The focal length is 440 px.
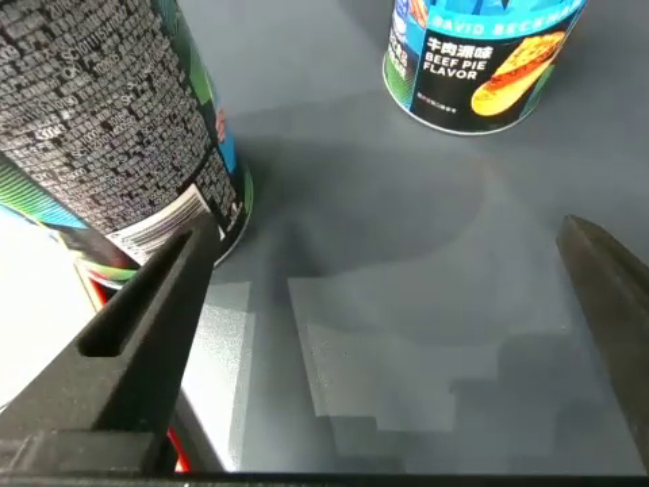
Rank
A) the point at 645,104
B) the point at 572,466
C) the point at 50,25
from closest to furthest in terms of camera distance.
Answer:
the point at 50,25 → the point at 572,466 → the point at 645,104

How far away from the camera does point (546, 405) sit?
0.13 m

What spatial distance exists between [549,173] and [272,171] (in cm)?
10.6

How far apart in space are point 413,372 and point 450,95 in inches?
3.87

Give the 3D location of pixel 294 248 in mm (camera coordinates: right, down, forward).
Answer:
(-10, 2, 154)

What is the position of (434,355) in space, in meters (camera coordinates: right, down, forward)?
(0.035, 0.036, 0.138)

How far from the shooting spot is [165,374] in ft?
0.30

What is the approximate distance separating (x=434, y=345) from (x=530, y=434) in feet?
0.12

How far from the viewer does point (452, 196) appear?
0.16 metres

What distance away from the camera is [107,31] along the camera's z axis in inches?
3.16

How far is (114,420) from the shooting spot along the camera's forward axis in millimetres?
70

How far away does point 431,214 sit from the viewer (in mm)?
158

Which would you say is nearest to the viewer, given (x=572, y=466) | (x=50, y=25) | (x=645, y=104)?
(x=50, y=25)

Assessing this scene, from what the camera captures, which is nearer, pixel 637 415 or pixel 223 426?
pixel 637 415

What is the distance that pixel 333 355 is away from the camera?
0.457 ft

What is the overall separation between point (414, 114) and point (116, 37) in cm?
11.9

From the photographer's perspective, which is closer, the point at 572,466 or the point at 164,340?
the point at 164,340

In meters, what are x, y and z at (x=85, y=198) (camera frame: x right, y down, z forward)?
(-0.054, -0.010, 0.104)

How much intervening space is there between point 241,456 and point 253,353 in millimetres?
30

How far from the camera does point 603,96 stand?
17.9 cm

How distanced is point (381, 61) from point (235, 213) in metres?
0.09

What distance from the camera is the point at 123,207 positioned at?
111 millimetres

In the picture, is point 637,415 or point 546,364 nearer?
point 637,415
